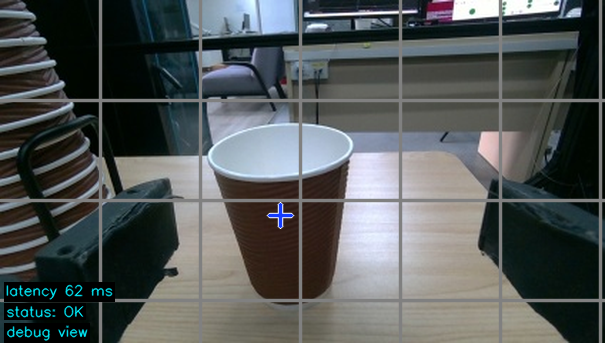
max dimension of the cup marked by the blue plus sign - 5 inches.
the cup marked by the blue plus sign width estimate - 3 inches.
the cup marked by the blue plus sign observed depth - 6 inches.
